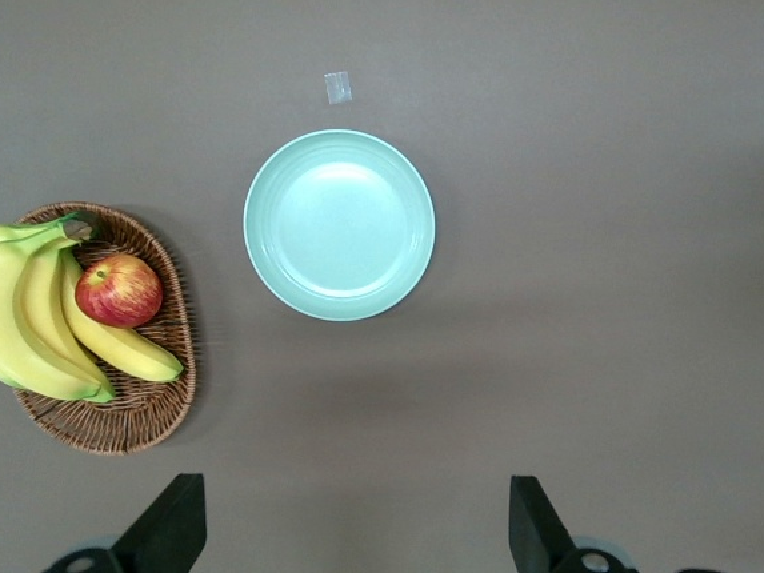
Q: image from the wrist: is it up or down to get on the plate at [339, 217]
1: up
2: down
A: 1
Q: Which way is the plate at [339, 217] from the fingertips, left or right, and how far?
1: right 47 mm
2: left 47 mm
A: 2
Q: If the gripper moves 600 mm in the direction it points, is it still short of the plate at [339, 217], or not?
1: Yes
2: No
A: 2
